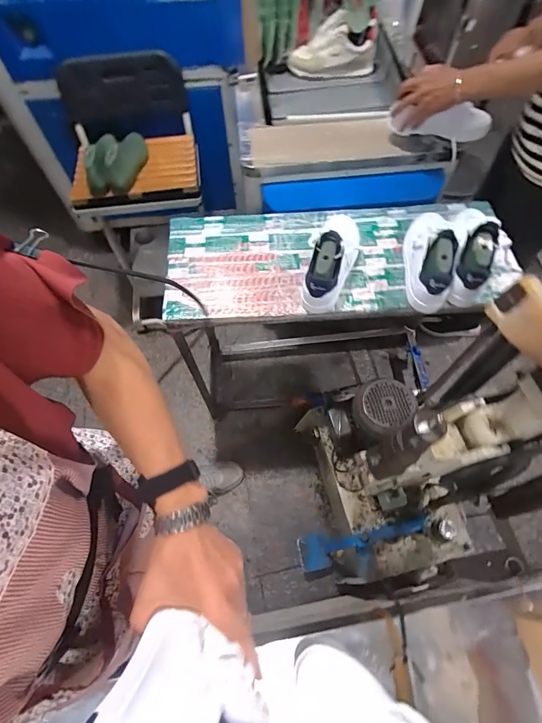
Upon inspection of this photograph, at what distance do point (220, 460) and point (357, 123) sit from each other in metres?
1.18

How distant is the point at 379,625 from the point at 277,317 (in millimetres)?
589

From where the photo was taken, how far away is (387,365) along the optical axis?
1568 mm

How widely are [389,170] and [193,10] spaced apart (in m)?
0.73

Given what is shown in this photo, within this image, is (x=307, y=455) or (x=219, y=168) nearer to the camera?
(x=307, y=455)

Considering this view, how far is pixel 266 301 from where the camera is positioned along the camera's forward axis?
0.83m

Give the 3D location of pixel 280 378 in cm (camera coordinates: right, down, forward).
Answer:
(3.8, 7.0, 149.7)

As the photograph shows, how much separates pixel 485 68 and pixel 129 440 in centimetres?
98.7

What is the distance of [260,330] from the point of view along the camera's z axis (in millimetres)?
1620

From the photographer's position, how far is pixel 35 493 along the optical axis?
0.871 feet

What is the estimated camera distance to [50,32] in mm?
1033

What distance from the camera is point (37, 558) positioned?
31.8 cm

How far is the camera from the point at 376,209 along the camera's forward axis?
0.96 metres

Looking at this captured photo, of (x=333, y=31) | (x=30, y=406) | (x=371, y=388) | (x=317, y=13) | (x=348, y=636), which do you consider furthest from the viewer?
(x=317, y=13)

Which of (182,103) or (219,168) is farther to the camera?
(219,168)

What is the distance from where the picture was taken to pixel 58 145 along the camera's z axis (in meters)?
1.22

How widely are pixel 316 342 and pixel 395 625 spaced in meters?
1.09

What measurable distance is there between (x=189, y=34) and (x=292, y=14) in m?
0.32

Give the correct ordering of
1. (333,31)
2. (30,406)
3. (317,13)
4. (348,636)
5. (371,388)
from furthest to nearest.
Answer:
(317,13) → (333,31) → (371,388) → (348,636) → (30,406)

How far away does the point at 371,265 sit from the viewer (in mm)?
871

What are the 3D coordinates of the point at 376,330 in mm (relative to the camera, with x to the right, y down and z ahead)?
(434, -126, 1501)

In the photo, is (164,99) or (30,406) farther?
(164,99)

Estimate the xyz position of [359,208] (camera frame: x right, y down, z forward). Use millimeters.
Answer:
(234, -405, 962)
